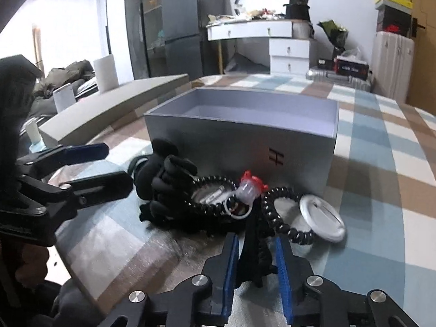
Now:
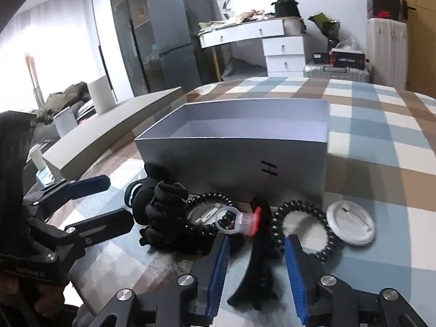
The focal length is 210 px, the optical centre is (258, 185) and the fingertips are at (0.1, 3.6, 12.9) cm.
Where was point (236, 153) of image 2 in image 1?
[245, 138]
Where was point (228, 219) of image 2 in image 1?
[233, 201]
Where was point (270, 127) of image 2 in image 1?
[280, 117]
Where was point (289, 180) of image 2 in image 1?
[295, 171]
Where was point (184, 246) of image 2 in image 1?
[185, 224]
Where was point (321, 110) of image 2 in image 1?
[330, 108]
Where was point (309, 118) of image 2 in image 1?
[318, 115]
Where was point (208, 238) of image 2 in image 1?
[211, 219]
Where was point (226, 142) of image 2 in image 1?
[237, 127]
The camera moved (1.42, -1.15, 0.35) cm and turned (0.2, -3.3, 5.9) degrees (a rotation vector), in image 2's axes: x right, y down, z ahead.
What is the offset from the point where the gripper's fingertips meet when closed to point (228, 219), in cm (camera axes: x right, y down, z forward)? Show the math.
Same point in image 1: (233, 201)
Lens distortion: small
Corrected for the turn = (233, 201) rotated by (-0.2, 3.3, -5.9) degrees = (247, 204)
Disparity in x = 247 - 228 = 19 px
Pixels from centre = 247 - 258 = -11 px
Depth = (focal length * move right - pixels from centre * move ahead) / disparity = (210 * 1.42 - (-11) * 0.35) / 19 = (298.2 - (-3.85)) / 19 = 302.05 / 19 = 15.9 cm
Right of the camera = (x - centre x) * depth / focal length = (228 - 258) * 15.9 / 210 = -2.3 cm
Down from the camera = (y - centre y) * depth / focal length = (219 - 185) * 15.9 / 210 = 2.6 cm
Offset = (right, down, depth) - fingertips = (-2.3, 2.6, 15.9) - (0.1, 3.6, 12.9) = (-2.4, -1.0, 3.0) cm
Between the fingers? no
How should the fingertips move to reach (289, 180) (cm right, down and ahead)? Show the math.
Same point in image 1: (295, 171)
Lens distortion: small
Corrected for the turn = (295, 171) rotated by (-0.2, 3.3, -5.9) degrees = (306, 167)
Disparity in x = 306 - 289 = 17 px
Pixels from centre = 306 - 258 = 48 px
Depth = (focal length * move right - pixels from centre * move ahead) / disparity = (210 * 1.42 - 48 * 0.35) / 17 = (298.2 - 16.8) / 17 = 281.4 / 17 = 16.6 cm
Right of the camera = (x - centre x) * depth / focal length = (289 - 258) * 16.6 / 210 = 2.5 cm
Down from the camera = (y - centre y) * depth / focal length = (180 - 185) * 16.6 / 210 = -0.4 cm
Offset = (right, down, depth) - fingertips = (2.5, -0.4, 16.6) - (0.1, 3.6, 12.9) = (2.4, -4.0, 3.7) cm
Between the fingers? no
